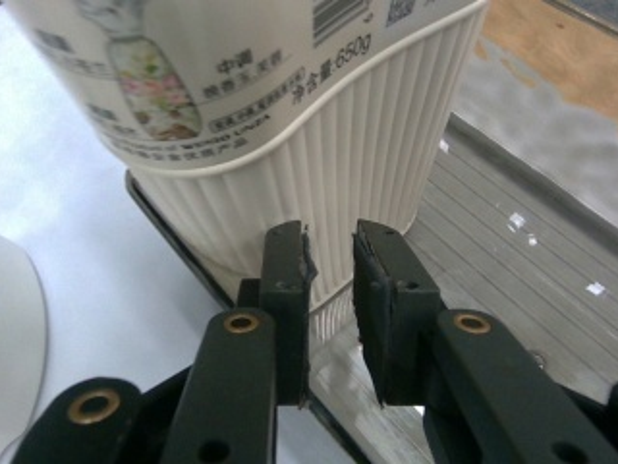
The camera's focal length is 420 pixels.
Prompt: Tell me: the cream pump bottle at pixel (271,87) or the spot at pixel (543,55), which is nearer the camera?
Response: cream pump bottle at pixel (271,87)

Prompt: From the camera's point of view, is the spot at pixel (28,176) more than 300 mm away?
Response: No.

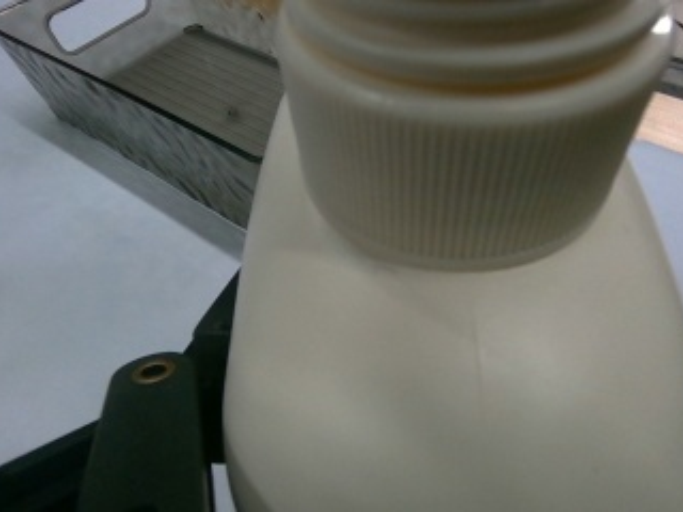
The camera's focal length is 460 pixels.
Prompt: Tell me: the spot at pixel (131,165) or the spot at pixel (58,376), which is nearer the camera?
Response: spot at pixel (58,376)

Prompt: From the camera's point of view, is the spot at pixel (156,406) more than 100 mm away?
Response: No.

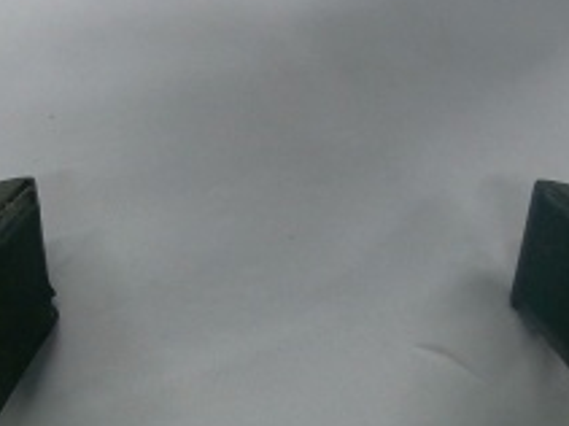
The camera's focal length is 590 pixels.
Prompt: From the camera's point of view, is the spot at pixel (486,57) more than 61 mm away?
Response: Yes.

